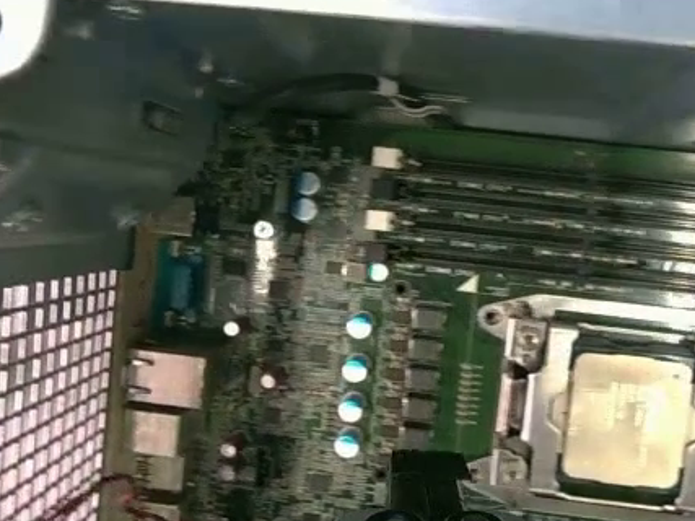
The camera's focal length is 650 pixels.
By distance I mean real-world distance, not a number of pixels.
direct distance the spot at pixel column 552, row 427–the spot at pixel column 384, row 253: 8.3 cm
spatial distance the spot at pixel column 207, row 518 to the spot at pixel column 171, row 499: 1.6 cm
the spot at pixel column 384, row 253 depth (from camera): 20.9 cm
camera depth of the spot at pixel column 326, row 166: 22.7 cm
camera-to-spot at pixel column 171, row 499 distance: 22.8 cm
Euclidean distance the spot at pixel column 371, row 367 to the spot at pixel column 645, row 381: 9.3 cm
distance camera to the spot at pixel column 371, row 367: 23.0 cm
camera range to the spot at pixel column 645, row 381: 21.2 cm
